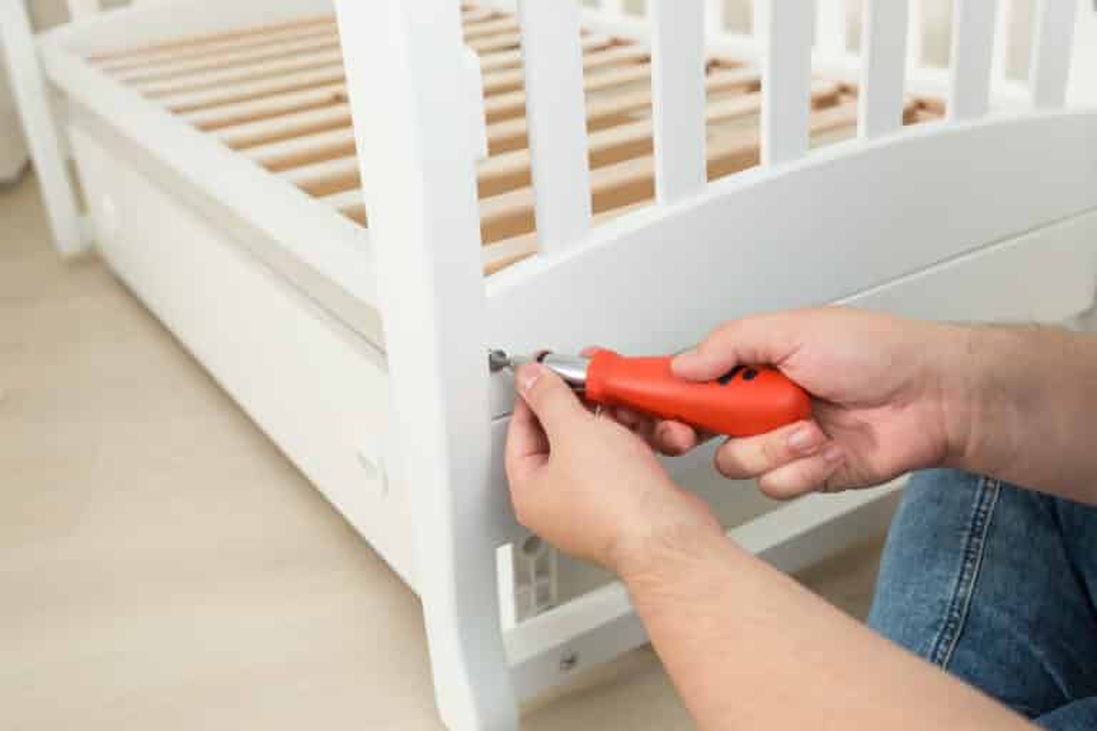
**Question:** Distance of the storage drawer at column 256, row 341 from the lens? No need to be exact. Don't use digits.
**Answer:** one hundred fifty-nine centimetres

